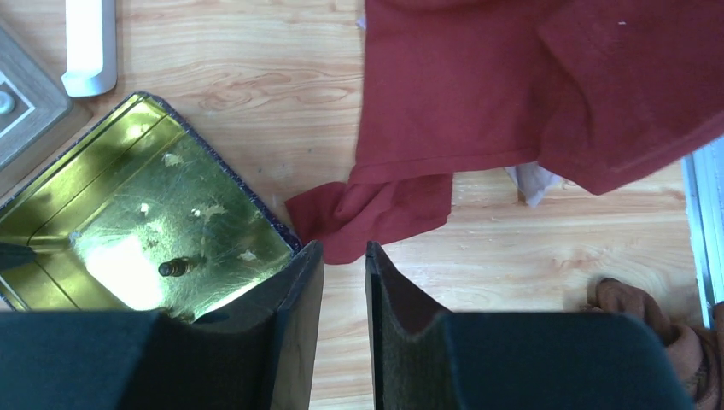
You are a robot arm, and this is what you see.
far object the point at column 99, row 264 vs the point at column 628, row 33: the point at column 99, row 264
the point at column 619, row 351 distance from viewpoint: 3 centimetres
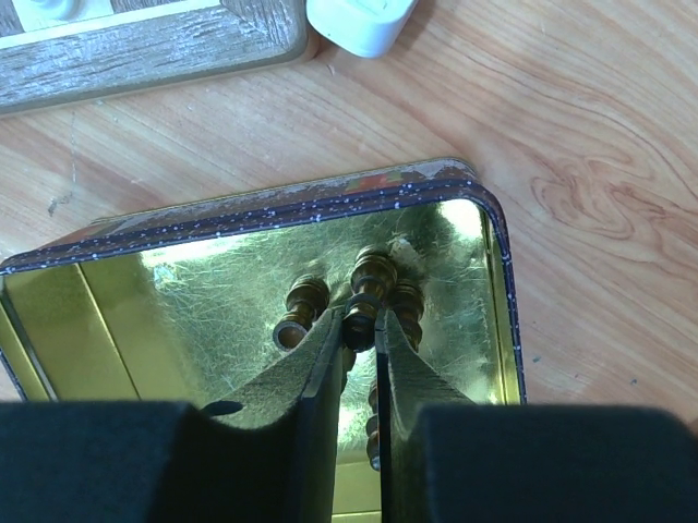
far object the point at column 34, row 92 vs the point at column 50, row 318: the point at column 50, row 318
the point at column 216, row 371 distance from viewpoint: 22 centimetres
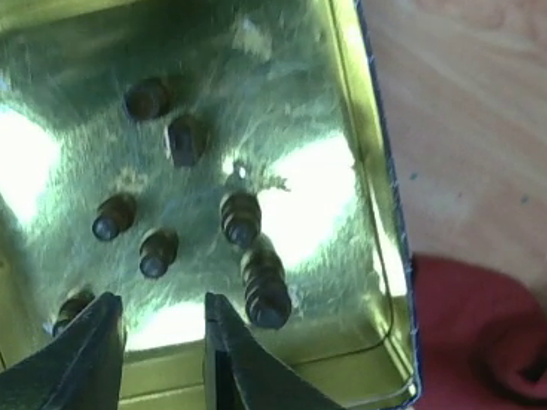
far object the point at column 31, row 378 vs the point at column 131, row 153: the point at column 131, row 153
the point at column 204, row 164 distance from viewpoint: 26 centimetres
